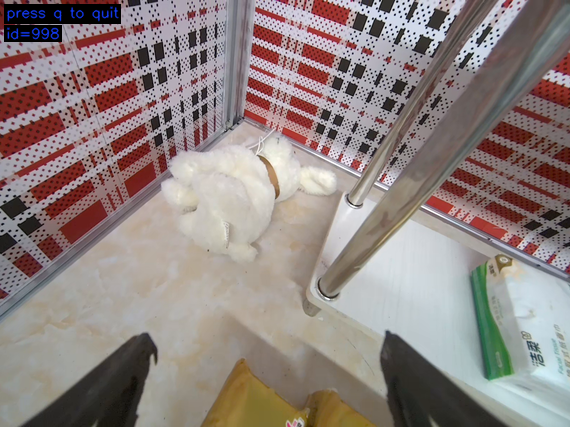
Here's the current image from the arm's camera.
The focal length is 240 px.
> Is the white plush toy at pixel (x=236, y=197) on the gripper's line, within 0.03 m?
No.
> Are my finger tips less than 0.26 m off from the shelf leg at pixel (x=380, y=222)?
Yes.
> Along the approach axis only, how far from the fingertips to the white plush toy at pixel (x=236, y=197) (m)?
0.213
